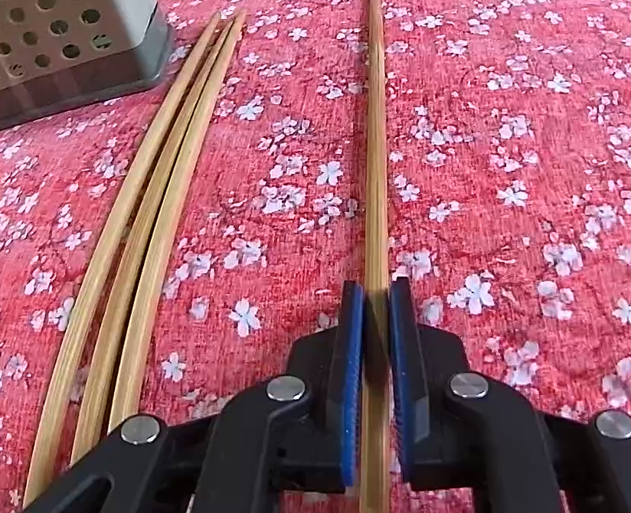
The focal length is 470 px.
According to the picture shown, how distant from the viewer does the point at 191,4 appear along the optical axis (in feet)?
0.819

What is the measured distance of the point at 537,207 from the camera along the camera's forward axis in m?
0.139

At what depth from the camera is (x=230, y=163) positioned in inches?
6.82

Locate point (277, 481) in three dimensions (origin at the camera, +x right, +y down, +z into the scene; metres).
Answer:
(-0.007, 0.035, 0.067)

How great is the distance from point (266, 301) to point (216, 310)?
0.62 inches

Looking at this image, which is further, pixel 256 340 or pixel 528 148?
pixel 528 148

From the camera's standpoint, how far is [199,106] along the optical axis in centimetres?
18.7

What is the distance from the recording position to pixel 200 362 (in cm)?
13.3

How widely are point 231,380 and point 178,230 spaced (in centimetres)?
5.8

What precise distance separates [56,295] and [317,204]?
3.94 inches

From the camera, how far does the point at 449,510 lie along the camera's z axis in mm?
101

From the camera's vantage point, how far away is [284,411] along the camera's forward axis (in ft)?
0.248

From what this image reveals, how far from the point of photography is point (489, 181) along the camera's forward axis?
0.494 ft

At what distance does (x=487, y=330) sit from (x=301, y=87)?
0.125 metres

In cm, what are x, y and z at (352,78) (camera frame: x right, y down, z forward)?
(1.5, -7.5, 18.9)

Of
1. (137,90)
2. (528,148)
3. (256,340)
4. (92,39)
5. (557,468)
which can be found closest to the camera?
(557,468)

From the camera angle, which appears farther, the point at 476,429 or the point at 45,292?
the point at 45,292

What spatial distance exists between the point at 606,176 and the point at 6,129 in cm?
29.0

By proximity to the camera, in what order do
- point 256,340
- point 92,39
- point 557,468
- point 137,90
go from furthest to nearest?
point 137,90 → point 92,39 → point 256,340 → point 557,468

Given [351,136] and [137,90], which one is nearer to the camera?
[351,136]

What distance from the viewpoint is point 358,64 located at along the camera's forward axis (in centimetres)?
19.3

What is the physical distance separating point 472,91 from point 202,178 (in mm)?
112

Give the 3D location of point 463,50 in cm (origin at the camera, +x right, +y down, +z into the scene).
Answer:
(6.6, -9.2, 19.0)
